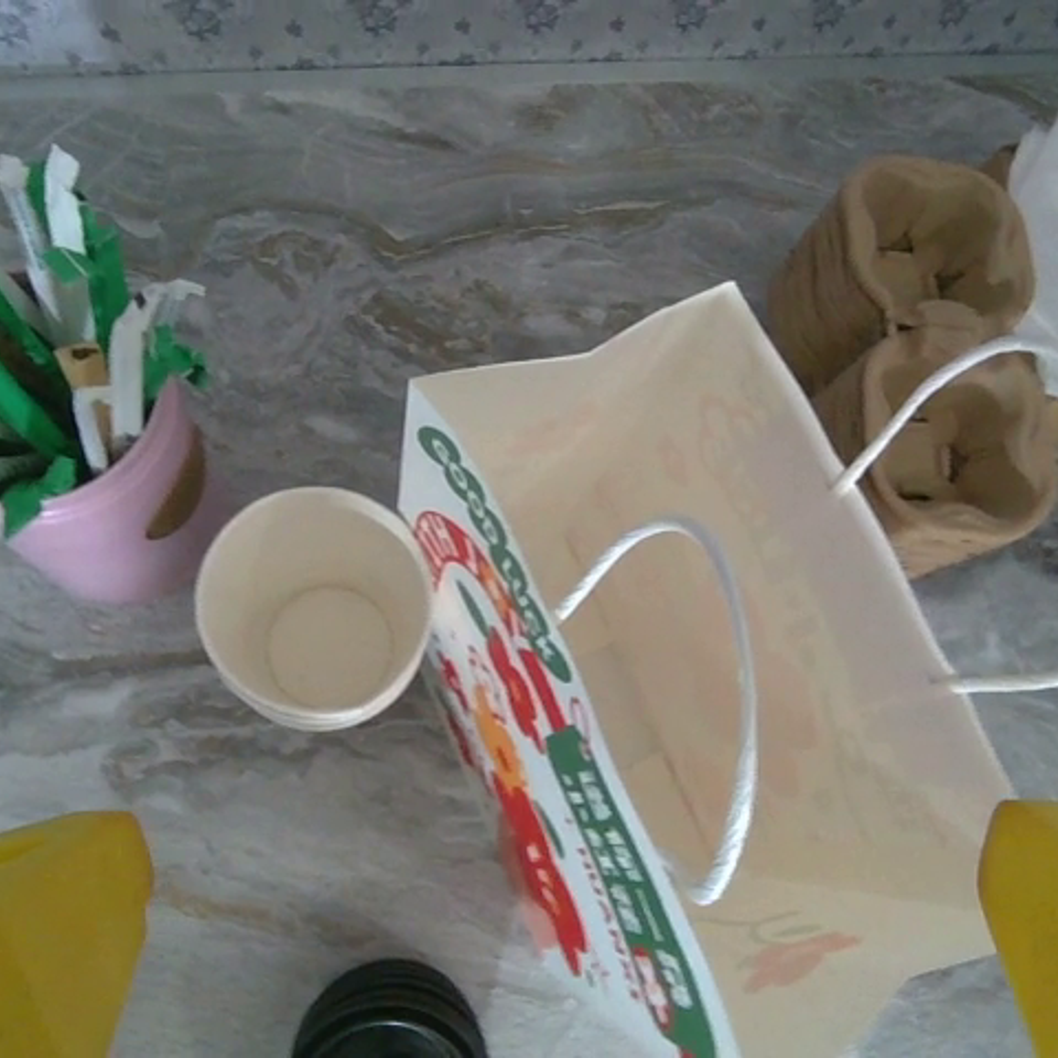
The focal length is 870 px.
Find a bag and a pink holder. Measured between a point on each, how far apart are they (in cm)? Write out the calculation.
Bag: at (677, 618), depth ~ 42.1 cm
Pink holder: at (128, 538), depth ~ 38.4 cm
Difference in the image plane ~ 25.3 cm
Depth difference = 42.1 - 38.4 = 3.7 cm
Distance = sqrt(difference in the image plane**2 + depth difference**2) = sqrt(25.3**2 + 3.7**2) = 25.6 cm
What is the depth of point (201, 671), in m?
0.462
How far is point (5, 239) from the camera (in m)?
0.516
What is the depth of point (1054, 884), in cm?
8.1
